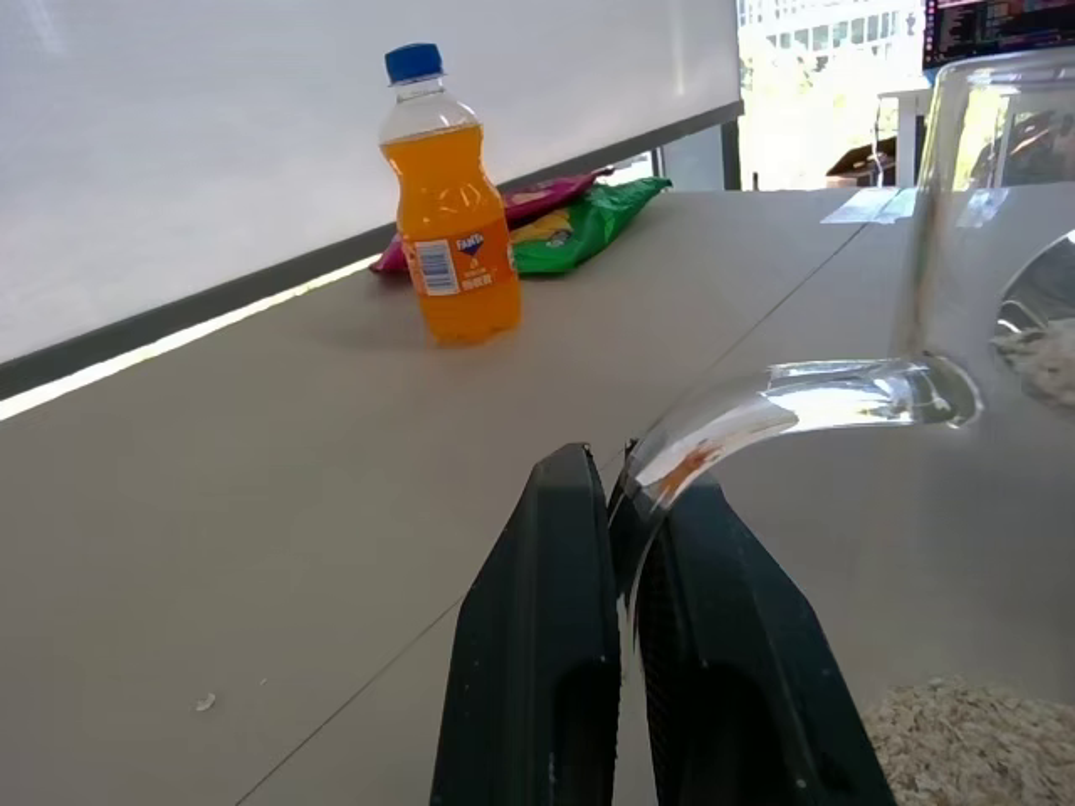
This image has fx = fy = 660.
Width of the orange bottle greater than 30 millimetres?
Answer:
yep
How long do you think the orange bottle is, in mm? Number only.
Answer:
167
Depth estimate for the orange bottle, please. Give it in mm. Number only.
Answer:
374
